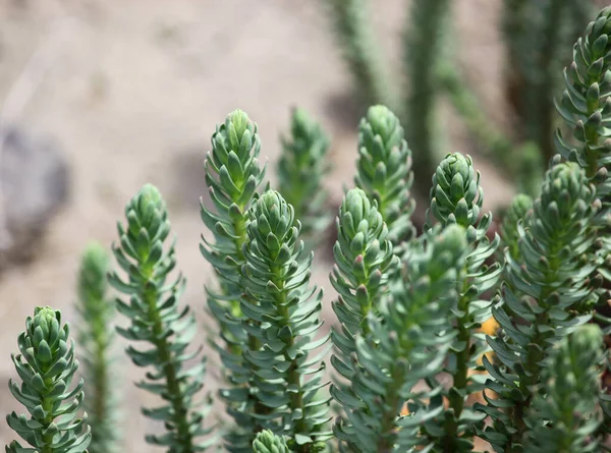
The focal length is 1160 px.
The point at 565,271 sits three hundred sixty-two millimetres from the camera.
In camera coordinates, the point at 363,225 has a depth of three hundred seventy-five millimetres.
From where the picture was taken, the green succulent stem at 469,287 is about three hundred eighty-nine millimetres away.
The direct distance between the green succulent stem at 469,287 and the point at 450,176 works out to thirty-eight millimetres.
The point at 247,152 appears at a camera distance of three hundred ninety-eight millimetres.
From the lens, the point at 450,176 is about three hundred ninety-one millimetres away.
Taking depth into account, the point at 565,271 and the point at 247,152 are one hundred fourteen millimetres apart.
